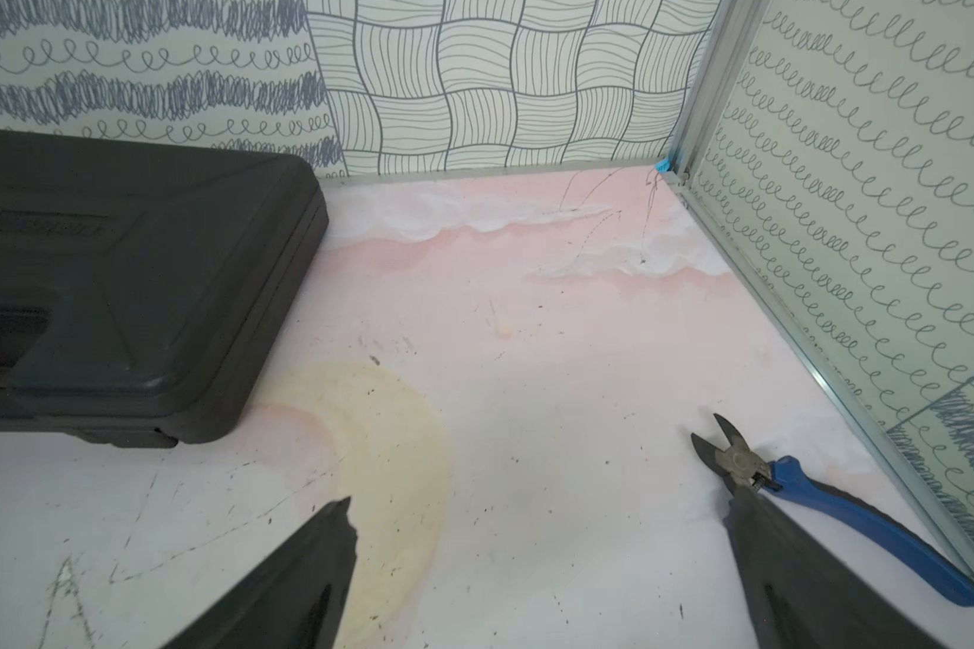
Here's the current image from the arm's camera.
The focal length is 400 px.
how far till the fingertips are even with the black hard case at (x=133, y=289)
Report lengths in cm. Reply in plain English.

About 11.6 cm, forward only.

Sideways adjustment for the black hard case at (x=133, y=289) (cm)? Reply in plain English.

20.8 cm to the left, more or less.

